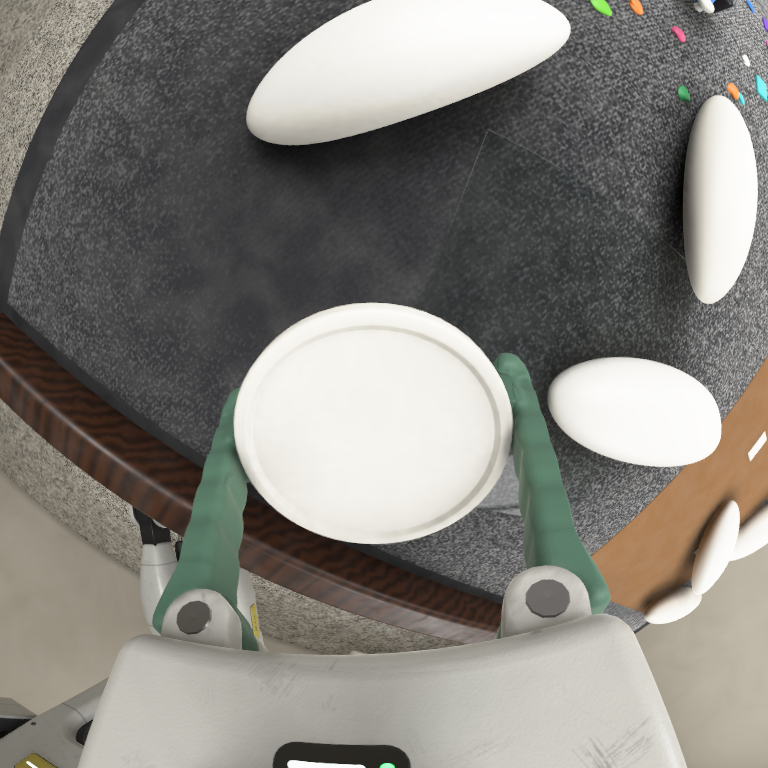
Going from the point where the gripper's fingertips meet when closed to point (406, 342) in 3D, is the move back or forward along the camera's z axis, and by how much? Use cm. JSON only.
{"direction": "back", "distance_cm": 6.2}

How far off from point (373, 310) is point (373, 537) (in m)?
0.099

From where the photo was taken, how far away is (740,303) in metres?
0.308

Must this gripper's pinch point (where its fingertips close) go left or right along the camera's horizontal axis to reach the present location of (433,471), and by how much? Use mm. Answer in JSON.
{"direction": "right", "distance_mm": 24}

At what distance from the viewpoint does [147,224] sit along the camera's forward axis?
258mm

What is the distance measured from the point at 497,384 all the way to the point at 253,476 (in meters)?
0.098

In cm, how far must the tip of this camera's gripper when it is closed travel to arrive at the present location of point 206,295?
20.7

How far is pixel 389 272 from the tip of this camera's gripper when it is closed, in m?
0.152

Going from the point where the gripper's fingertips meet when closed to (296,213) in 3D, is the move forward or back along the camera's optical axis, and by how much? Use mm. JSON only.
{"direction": "forward", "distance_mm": 90}

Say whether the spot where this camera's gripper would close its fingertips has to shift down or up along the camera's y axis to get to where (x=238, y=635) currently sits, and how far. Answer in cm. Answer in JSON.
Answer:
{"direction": "down", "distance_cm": 4.8}

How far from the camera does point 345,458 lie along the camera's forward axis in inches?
5.27

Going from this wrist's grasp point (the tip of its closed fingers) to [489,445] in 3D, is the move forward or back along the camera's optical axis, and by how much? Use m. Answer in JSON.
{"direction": "back", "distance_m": 0.044}

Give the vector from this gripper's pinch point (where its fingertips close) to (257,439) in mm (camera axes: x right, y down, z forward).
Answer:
(-42, 13, -46)

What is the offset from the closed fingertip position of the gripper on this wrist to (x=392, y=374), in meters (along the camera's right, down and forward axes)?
(0.007, -0.011, -0.057)

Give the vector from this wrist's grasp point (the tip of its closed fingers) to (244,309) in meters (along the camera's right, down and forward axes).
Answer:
(-0.116, -0.072, 0.121)

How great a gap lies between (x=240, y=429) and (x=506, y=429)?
97 mm

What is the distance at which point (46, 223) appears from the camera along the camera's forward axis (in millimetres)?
239

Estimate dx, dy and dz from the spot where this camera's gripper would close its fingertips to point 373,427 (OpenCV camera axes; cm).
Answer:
(0.1, 0.7, -4.8)

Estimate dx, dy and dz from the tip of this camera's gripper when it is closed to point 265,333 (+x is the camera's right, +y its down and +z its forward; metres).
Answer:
(-0.099, -0.052, 0.131)

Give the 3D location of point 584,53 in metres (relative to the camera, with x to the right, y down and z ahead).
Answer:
(0.184, -0.304, 0.203)
